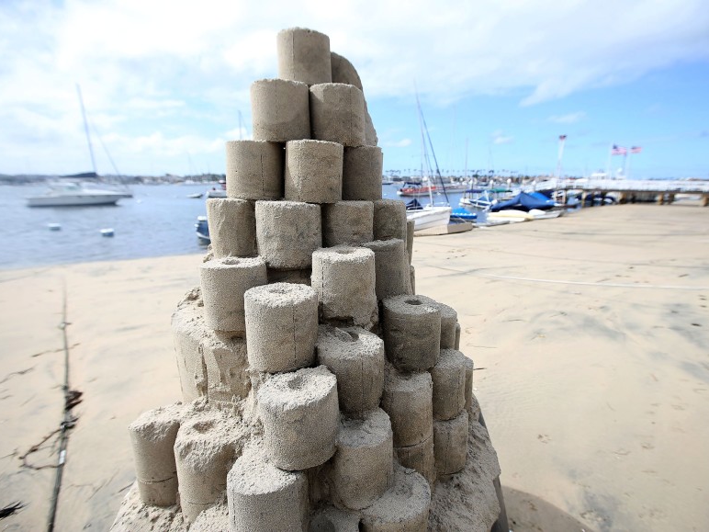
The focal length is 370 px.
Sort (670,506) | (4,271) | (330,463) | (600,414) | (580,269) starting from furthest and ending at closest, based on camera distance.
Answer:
(4,271), (580,269), (600,414), (670,506), (330,463)

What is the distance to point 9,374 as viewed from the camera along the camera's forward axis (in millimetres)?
6528

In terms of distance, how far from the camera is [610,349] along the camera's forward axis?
6.24 m

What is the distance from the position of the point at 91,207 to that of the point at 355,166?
54.8m

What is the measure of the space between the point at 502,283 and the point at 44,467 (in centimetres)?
974

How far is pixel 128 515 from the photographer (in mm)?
2622

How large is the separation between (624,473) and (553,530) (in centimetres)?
120

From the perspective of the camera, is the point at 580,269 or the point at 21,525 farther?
the point at 580,269

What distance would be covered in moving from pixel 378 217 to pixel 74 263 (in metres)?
19.5

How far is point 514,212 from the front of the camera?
28119 mm

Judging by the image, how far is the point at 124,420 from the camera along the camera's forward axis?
17.2ft

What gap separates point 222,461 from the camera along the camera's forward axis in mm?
2288

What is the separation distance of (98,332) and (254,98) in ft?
25.2

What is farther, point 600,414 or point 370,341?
point 600,414

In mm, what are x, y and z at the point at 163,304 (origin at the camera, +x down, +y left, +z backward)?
(994, 4929, -9749)

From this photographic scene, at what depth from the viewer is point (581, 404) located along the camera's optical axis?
499 centimetres

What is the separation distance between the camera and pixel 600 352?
20.3 ft

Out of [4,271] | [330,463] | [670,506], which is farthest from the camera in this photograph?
[4,271]

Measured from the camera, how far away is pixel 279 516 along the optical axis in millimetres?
1889

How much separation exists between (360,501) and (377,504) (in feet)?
0.35

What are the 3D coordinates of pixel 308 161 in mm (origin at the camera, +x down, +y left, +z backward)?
(-758, 333, -2687)

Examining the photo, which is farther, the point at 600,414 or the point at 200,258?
the point at 200,258

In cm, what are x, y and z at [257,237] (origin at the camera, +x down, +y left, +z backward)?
(-22, 73, -281)
